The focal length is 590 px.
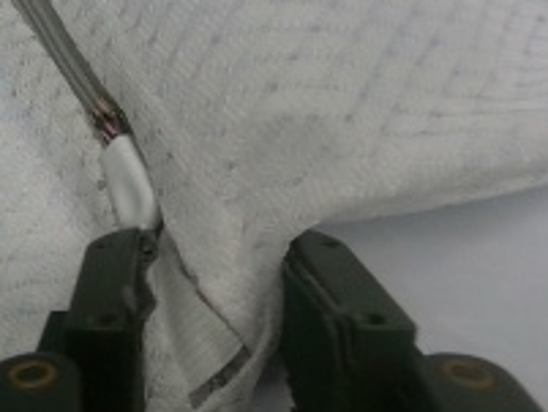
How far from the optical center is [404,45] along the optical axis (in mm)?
157

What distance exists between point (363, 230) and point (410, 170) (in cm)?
3.0

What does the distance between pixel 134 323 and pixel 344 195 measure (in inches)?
2.33

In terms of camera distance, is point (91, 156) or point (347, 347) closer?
point (347, 347)

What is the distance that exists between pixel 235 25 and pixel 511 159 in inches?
2.98

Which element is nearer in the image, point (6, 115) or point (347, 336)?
point (347, 336)

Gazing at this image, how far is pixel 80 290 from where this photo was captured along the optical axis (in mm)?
84

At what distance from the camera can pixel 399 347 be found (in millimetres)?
78

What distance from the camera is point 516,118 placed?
16.9 centimetres

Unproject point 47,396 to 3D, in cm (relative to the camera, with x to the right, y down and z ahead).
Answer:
(-2.6, 2.2, 6.4)

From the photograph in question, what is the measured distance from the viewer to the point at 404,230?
6.52 inches

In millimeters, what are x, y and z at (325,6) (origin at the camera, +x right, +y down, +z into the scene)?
(11, -47, 149)

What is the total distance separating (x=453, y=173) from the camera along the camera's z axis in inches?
5.80

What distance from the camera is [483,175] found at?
156 millimetres

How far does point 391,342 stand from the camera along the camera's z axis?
0.078m

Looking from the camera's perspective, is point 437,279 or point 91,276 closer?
point 91,276

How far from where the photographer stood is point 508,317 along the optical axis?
0.153 m

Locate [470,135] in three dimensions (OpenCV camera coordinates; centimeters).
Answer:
(4.5, -1.6, 15.4)

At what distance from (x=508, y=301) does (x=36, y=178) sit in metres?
0.117

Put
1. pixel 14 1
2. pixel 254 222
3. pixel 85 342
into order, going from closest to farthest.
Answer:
pixel 85 342, pixel 254 222, pixel 14 1

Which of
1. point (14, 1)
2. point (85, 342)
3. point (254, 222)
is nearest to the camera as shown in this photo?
point (85, 342)

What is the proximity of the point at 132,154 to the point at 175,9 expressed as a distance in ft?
0.133

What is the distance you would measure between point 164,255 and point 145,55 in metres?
0.048
